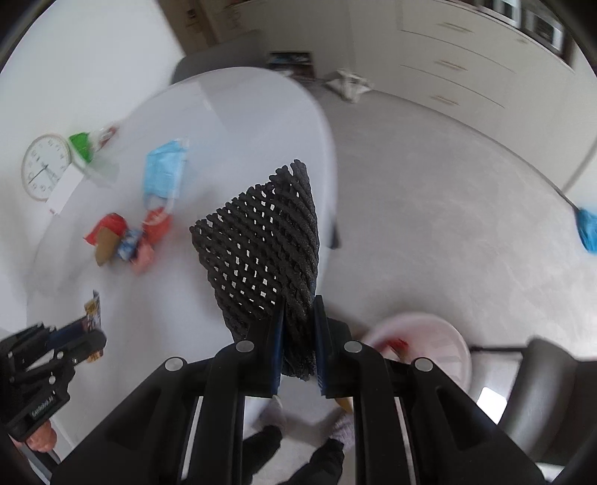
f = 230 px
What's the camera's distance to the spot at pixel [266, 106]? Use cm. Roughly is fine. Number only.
39
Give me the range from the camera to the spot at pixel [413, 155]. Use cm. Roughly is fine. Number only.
118
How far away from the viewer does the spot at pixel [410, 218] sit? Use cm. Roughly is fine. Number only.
102
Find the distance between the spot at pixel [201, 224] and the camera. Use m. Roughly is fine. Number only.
0.16
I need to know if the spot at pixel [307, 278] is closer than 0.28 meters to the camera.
yes
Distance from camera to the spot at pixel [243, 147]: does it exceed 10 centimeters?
yes
